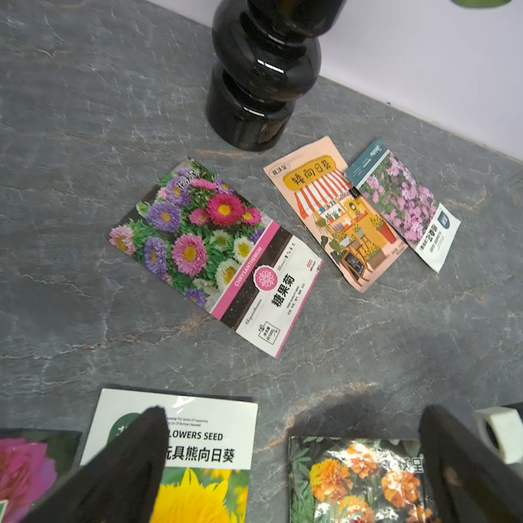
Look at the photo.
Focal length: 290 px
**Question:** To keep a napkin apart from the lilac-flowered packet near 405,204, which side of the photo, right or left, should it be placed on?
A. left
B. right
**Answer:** A. left

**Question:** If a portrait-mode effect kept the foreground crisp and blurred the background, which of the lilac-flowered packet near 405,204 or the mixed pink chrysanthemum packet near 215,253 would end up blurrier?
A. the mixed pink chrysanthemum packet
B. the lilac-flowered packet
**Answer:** B. the lilac-flowered packet

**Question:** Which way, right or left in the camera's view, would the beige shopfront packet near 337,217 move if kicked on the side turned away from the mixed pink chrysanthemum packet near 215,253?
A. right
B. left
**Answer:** B. left

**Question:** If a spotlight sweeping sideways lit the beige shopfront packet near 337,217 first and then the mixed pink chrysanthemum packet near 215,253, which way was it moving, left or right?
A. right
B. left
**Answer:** B. left

